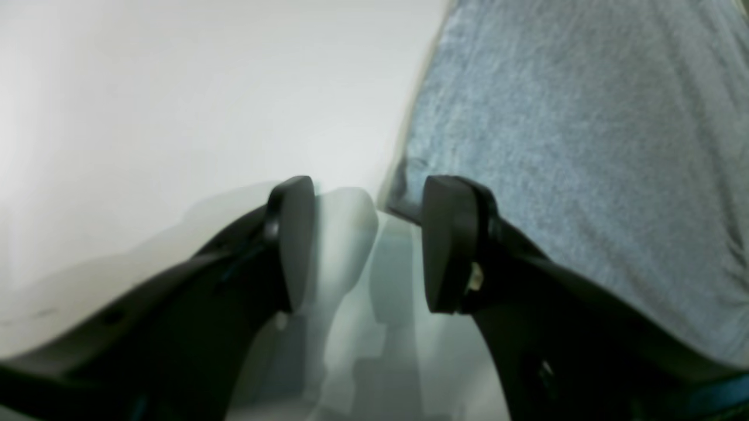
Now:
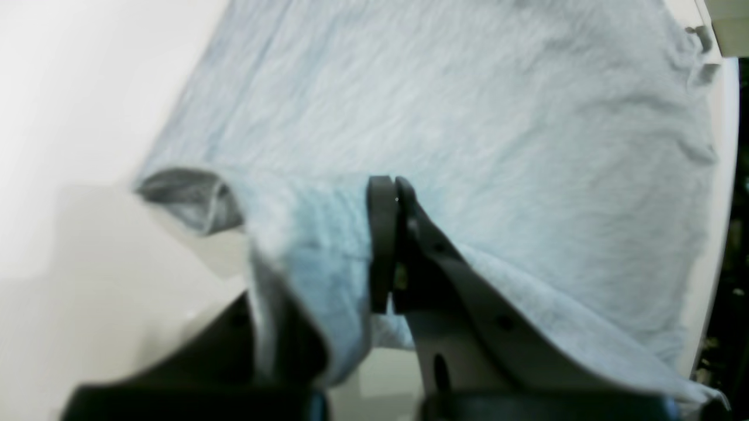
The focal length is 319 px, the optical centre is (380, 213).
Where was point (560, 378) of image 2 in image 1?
on the gripper
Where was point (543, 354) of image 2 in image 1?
on the gripper
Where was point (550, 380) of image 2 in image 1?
on the gripper
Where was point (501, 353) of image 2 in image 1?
on the gripper
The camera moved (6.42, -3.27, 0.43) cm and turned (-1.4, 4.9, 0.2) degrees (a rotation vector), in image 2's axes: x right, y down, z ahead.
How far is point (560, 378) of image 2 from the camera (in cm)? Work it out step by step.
Same point in image 1: it moves with the camera, so can't triangulate
Depth by eye ≈ 5.3 cm
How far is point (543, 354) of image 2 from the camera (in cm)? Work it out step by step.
Same point in image 1: it moves with the camera, so can't triangulate
Depth by eye ≈ 5.8 cm
